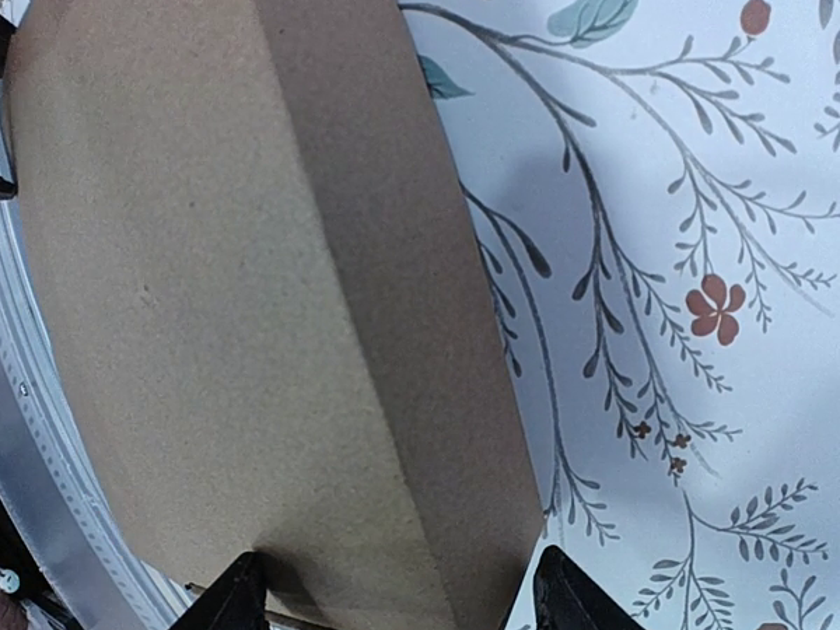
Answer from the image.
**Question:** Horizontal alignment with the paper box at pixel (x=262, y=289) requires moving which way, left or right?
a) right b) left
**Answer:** b)

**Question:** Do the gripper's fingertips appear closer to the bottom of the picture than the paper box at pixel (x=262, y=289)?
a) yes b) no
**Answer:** a)

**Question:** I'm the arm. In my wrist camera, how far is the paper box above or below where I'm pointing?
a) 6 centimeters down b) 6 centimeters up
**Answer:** b)

